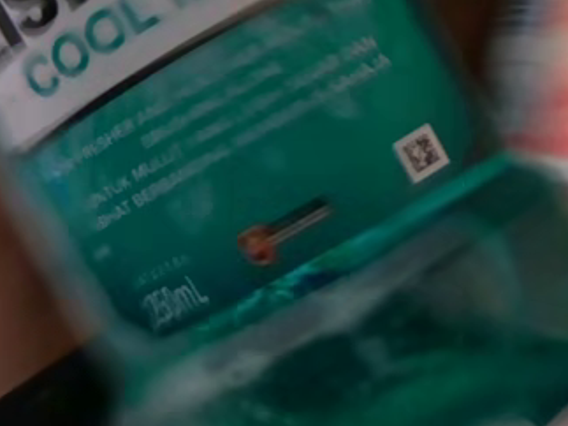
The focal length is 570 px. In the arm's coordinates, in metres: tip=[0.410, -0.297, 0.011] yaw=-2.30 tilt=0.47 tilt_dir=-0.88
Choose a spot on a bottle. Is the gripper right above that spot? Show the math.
Bottle: at (333, 279)
Going straight down, the gripper lands at: (343, 372)
Offset right in the picture ≈ -0.004 m
Offset up in the picture ≈ 0.019 m
Picture right, in the arm's axes = (cos(yaw), sin(yaw)) = (cos(-2.30), sin(-2.30)) = (-0.666, -0.746)
Picture up, in the arm's axes = (-sin(yaw), cos(yaw)) = (0.746, -0.666)
Move = offset right × picture right + offset up × picture up = -0.004 × (-0.666, -0.746) + 0.019 × (0.746, -0.666) = (0.017, -0.010) m
New position = tip + move = (0.410, -0.297) + (0.017, -0.010) = (0.427, -0.307) m
Length of the move = √(0.017² + (-0.010)²) = 0.01972 m
Lined up (within 0.02 m)? 0.01972 < 0.02, so yes
